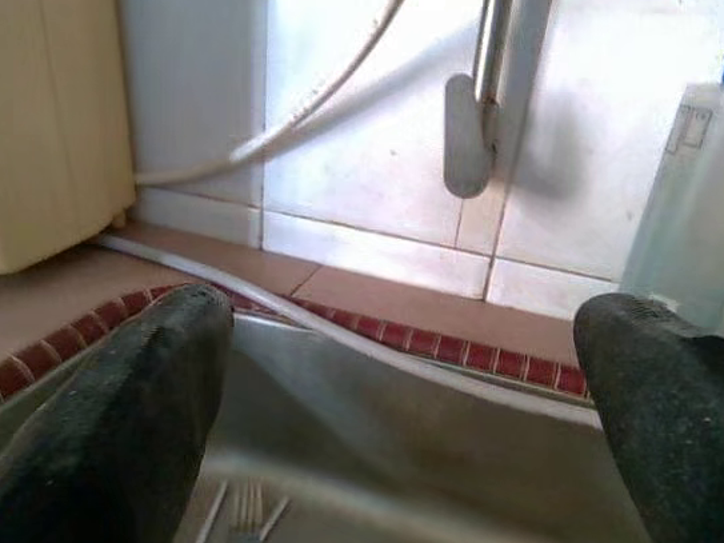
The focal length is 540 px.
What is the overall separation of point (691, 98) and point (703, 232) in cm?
7.9

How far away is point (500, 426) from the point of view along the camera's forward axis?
33.7cm

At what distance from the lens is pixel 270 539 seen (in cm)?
37.1

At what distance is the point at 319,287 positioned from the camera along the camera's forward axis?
0.406 m

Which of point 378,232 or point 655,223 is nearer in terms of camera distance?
point 655,223

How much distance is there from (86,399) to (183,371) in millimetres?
15

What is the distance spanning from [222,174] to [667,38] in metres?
0.323

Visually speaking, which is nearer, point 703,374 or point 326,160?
point 703,374

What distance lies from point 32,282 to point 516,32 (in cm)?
35.6

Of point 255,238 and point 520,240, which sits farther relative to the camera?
point 255,238

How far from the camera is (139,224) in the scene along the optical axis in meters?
0.470

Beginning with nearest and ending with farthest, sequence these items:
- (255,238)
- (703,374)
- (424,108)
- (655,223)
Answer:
(703,374)
(655,223)
(424,108)
(255,238)

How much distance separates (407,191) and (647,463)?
334 mm

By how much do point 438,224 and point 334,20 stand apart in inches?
6.32

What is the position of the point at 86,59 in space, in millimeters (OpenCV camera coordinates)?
(-187, -143, 360)

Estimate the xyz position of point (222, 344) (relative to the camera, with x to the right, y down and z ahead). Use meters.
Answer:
(-0.024, 0.012, 0.091)

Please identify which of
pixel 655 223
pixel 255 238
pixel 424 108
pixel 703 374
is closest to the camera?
pixel 703 374

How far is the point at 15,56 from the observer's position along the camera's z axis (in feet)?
1.009

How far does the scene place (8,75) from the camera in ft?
1.006

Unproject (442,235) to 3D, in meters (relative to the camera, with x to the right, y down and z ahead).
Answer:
(0.060, -0.027, 0.404)

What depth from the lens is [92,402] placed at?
2.43 inches

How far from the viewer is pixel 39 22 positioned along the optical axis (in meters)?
0.317

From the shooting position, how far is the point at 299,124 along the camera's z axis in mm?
399
